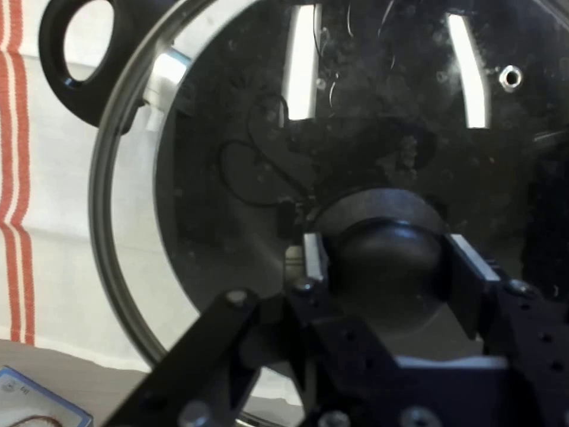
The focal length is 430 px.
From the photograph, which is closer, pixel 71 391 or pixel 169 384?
pixel 169 384

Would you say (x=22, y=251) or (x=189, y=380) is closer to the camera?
(x=189, y=380)

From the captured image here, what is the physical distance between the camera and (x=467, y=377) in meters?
0.093

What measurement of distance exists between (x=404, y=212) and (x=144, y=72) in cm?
13.2

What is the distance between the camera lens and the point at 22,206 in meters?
0.410

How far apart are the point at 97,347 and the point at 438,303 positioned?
396 mm

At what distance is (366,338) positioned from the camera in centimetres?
9.6

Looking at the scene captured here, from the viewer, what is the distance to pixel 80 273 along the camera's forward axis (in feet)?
1.393

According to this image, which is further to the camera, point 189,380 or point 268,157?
point 268,157

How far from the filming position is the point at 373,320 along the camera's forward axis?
0.155m

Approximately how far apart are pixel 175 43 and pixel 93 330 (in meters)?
0.343

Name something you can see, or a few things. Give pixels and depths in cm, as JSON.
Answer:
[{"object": "lid", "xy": [394, 149], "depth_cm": 19.6}]

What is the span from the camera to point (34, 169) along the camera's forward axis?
397 mm

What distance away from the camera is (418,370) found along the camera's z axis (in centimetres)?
9.5

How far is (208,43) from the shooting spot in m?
0.196

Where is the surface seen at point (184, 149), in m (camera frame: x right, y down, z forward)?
(-0.047, -0.031, 0.209)

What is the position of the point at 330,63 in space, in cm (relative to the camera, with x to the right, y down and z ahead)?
(2.0, -6.6, 19.0)
